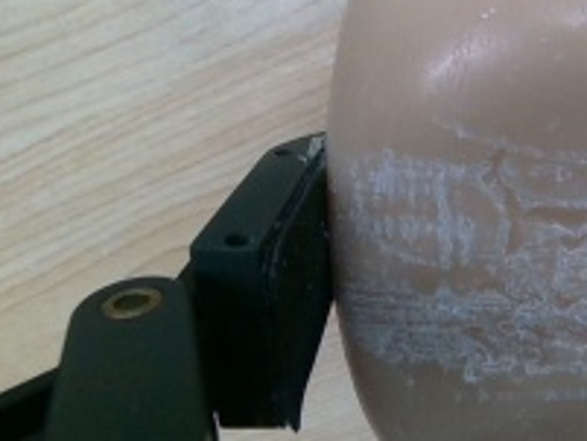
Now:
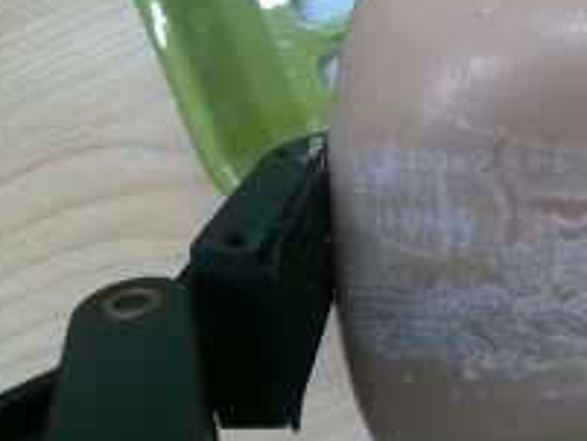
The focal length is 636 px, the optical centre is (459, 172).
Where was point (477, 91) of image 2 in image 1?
moved
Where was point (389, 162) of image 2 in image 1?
moved
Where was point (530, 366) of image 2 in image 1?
moved
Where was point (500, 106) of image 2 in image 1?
moved
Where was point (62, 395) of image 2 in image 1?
on the gripper
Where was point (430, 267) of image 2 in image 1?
moved
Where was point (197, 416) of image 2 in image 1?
on the gripper
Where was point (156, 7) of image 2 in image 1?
out of view
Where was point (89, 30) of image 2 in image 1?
out of view
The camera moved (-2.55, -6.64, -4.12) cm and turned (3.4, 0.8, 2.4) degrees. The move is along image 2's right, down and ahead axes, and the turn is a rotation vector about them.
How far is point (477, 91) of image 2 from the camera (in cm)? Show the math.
In image 1: it moved, so can't triangulate
Estimated depth: about 7.3 cm
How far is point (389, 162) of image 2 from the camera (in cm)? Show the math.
In image 1: it moved, so can't triangulate
Estimated depth: about 7.7 cm
